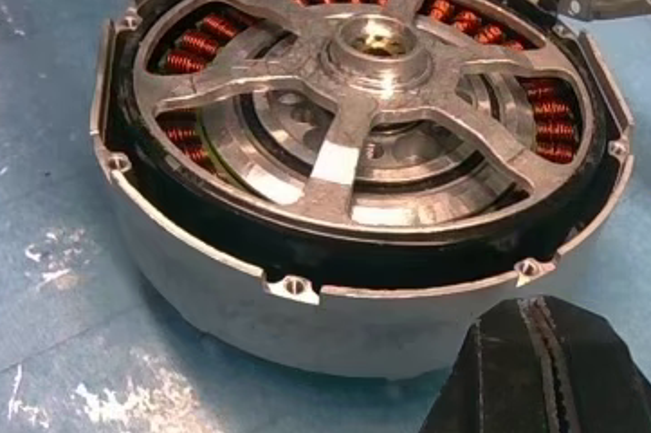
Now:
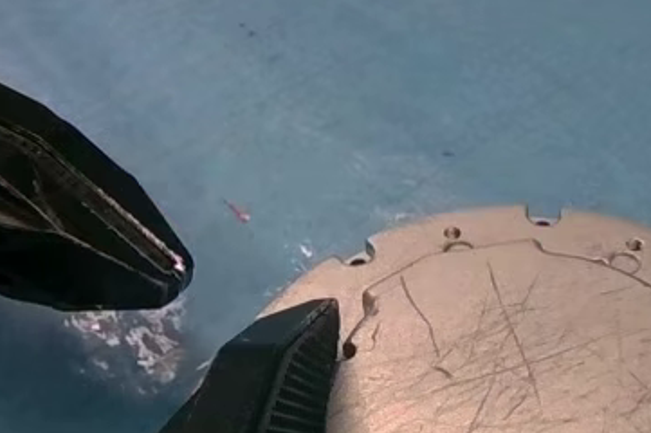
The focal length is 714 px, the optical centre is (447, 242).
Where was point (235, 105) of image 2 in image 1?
out of view
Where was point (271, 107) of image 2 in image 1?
out of view
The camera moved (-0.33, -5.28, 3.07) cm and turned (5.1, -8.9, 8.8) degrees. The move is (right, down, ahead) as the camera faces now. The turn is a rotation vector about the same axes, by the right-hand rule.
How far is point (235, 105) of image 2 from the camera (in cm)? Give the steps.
In image 1: out of view, so can't triangulate
Depth ≈ 22.6 cm
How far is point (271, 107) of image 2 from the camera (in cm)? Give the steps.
In image 1: out of view, so can't triangulate
Depth ≈ 22.4 cm
